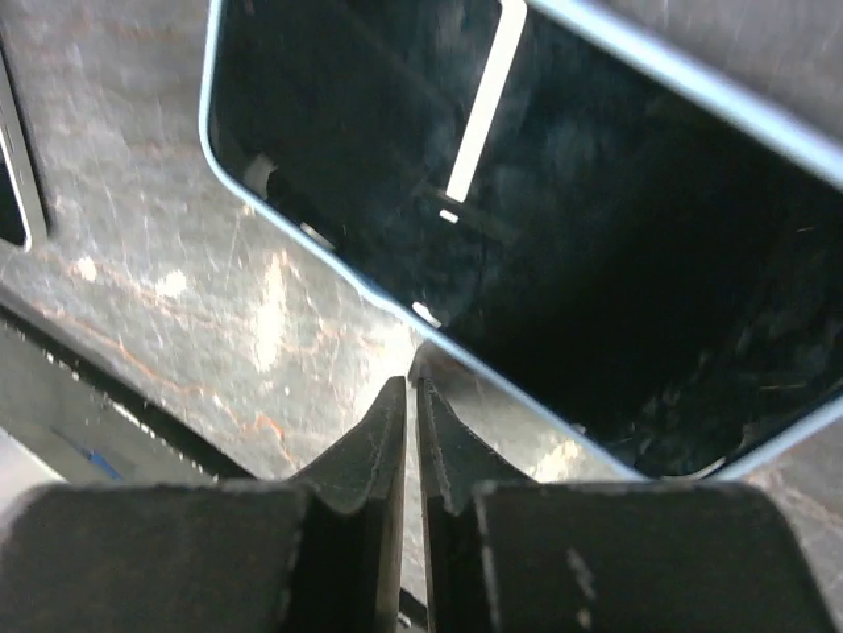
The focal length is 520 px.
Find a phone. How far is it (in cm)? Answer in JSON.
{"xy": [534, 181], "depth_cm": 9.8}
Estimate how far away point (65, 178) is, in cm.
19.1
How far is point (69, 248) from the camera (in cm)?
21.2
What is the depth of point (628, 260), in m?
0.096
